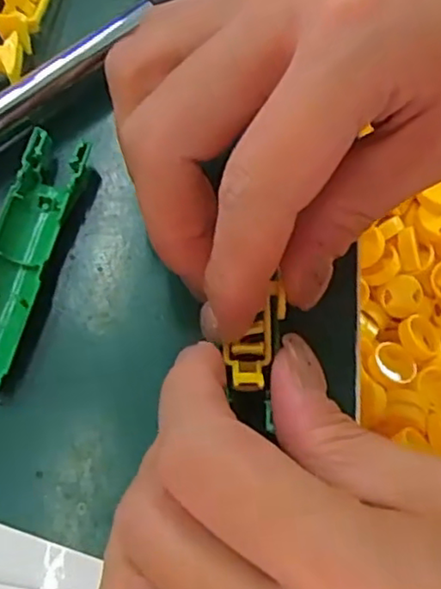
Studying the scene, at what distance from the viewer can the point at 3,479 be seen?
0.17m

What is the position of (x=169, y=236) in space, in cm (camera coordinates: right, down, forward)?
(-1.3, -1.4, 15.7)

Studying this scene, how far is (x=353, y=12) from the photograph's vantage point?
0.12 metres

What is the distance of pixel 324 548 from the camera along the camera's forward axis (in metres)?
0.11

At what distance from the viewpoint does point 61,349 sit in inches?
7.24

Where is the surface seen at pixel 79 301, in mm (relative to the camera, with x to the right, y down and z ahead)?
(-42, 2, 188)

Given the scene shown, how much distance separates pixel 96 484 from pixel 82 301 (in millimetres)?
53

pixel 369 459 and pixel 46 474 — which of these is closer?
pixel 369 459

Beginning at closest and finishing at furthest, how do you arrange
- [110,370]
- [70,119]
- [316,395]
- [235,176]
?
[235,176] → [316,395] → [110,370] → [70,119]

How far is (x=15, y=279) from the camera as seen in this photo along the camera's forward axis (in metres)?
0.19

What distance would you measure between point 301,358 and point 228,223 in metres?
0.04

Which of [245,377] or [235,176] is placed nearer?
[235,176]

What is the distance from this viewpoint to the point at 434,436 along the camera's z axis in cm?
25.3

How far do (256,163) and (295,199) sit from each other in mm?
12

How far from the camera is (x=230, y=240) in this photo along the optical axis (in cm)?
14.5

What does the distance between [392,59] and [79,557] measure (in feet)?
0.46

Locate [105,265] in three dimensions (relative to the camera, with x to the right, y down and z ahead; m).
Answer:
(-0.035, -0.009, 0.192)

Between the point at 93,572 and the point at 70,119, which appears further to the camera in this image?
the point at 70,119

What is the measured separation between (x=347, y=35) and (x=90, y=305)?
0.10 meters

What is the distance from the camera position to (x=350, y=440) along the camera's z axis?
152 millimetres

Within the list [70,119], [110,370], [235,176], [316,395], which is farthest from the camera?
[70,119]

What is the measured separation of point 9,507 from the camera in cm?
16.9

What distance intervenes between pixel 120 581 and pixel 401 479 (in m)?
0.06
